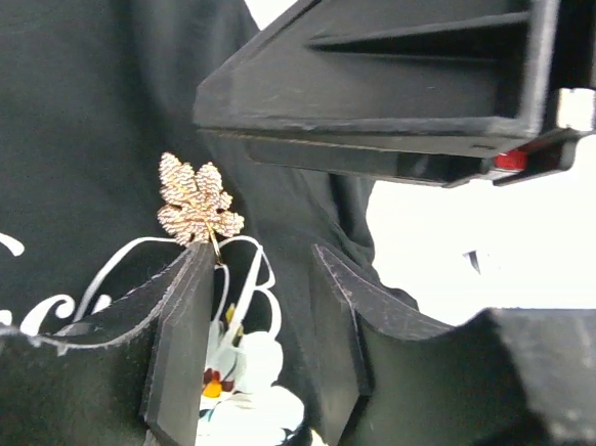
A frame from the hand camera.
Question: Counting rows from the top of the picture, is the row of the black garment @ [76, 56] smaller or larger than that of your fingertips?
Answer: smaller

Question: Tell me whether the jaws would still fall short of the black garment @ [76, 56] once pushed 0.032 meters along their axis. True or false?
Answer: true

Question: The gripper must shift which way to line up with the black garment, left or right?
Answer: left

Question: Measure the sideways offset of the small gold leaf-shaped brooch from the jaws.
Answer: 0.028 meters left

